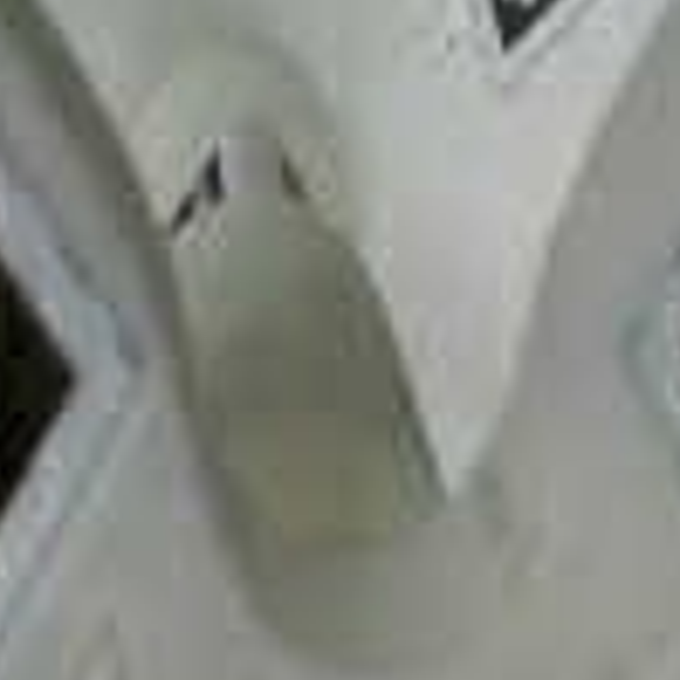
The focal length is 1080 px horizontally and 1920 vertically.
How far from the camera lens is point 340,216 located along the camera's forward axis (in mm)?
201

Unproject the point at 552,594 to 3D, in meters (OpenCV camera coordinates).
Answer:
(0.013, 0.009, 0.069)

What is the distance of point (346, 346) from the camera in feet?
0.401

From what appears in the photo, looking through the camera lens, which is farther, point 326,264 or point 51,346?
point 326,264

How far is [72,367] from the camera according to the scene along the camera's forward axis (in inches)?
2.42

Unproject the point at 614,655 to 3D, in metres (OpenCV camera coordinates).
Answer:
(0.018, 0.011, 0.070)

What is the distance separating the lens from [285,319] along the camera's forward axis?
0.122 meters

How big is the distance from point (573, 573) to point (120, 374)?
0.029 m

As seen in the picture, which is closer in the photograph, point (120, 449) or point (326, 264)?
point (120, 449)

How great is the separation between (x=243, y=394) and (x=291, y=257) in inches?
0.97

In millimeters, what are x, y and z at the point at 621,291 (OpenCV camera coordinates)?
(16, -2, 65)

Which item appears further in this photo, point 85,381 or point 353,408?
point 353,408

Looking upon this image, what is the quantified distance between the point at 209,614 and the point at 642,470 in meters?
0.027

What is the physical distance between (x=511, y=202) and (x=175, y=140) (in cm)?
6.5

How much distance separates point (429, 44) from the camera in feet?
0.656

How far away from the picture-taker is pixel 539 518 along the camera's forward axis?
0.067 metres

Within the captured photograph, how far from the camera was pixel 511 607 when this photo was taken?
0.069 metres

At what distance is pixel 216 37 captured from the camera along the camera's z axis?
195 millimetres

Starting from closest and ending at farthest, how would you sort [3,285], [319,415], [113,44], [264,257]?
1. [3,285]
2. [319,415]
3. [264,257]
4. [113,44]

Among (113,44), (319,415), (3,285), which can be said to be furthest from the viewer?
(113,44)

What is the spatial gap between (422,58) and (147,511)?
0.469ft

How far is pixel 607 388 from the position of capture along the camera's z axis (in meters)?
0.065

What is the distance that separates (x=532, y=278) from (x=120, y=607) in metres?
0.156
